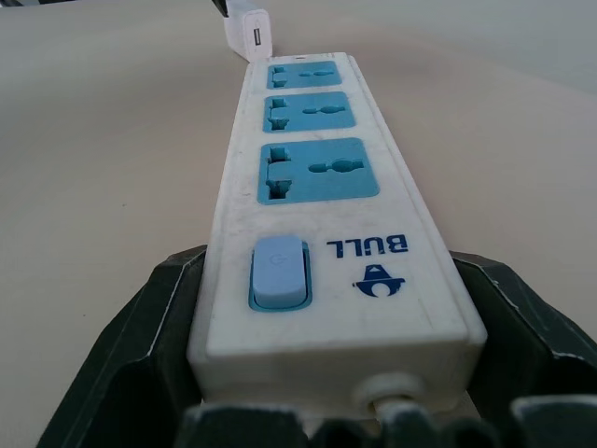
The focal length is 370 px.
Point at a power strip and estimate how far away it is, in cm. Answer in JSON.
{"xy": [337, 310], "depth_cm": 6.9}
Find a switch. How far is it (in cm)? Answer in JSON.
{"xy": [278, 282], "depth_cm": 7.1}
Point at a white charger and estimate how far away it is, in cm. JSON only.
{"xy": [247, 27], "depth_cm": 25.1}
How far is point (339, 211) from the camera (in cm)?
9.0
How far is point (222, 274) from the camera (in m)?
0.077
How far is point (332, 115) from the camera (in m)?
0.137
